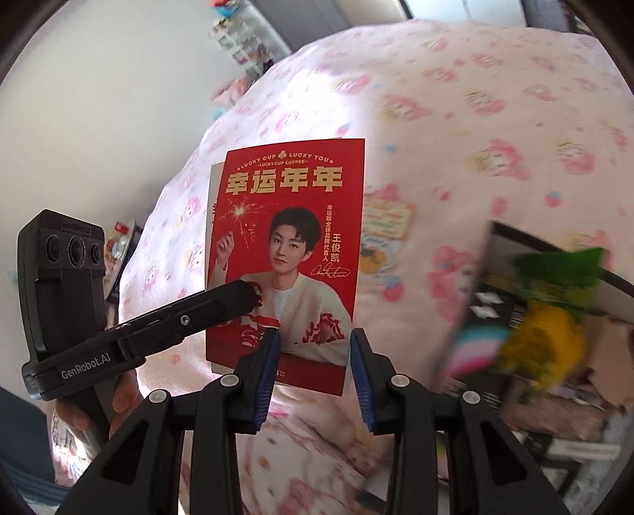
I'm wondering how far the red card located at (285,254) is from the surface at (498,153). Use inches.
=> 14.6
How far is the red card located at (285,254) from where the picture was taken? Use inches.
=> 5.0
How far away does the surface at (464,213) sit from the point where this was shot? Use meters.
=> 0.267
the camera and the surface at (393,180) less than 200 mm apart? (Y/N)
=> N
